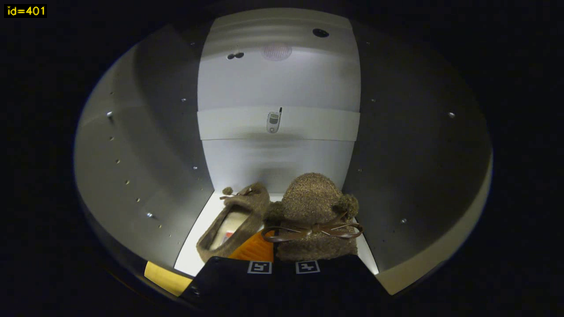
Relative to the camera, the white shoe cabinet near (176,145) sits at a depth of eight inches.
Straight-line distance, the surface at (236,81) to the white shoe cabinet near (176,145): seven inches.
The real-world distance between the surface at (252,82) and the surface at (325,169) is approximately ten inches.
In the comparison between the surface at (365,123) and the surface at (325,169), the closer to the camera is the surface at (365,123).
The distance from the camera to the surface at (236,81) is nine inches.
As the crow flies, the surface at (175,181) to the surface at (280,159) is nine inches.
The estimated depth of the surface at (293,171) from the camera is thirteen inches.
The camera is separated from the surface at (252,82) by nine inches.
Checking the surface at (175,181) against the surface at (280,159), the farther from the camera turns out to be the surface at (280,159).
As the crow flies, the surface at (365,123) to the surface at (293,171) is eight inches.
